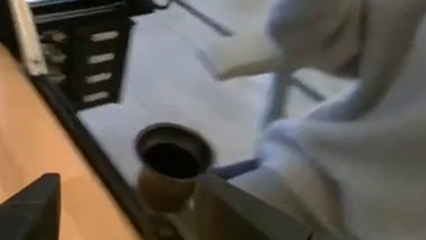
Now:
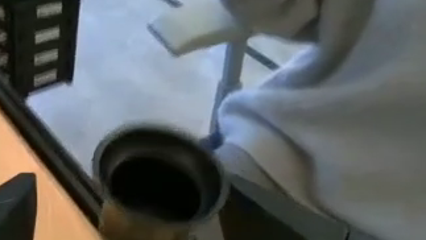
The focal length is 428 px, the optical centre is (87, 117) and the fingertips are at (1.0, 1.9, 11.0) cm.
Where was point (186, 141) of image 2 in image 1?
[194, 135]
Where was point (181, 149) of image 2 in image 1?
[187, 140]
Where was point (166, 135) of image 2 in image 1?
[181, 130]
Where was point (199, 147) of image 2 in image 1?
[200, 139]
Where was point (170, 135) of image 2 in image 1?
[184, 130]
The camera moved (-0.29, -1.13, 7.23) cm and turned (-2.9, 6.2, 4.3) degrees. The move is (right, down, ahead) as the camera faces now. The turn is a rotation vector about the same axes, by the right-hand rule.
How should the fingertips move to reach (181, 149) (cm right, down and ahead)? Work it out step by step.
Same point in image 1: (187, 140)
Lens distortion: small
With the camera's turn undone = (187, 140) rotated by (2.9, -6.2, -4.3) degrees = (140, 112)
Parallax in x = 140 − 181 = -41 px
Pixels from centre = 140 − 87 = 53 px
Depth = (focal length × move right − pixels from centre × move ahead) / parallax = (428 × (-0.29) − 53 × 7.23) / (-41) = (-124.12 − 383.19) / (-41) = -507.31 / (-41) = 12.4 cm
Right of the camera = (x − centre x) × depth / focal length = (181 − 87) × 12.4 / 428 = 2.7 cm
Down from the camera = (y − centre y) × depth / focal length = (149 − 117) × 12.4 / 428 = 0.9 cm
Offset = (right, down, depth) − fingertips = (2.7, 0.9, 12.4) − (1.0, 1.9, 11.0) = (1.7, -1.0, 1.4) cm
Would closing now pinch that exact spot? no
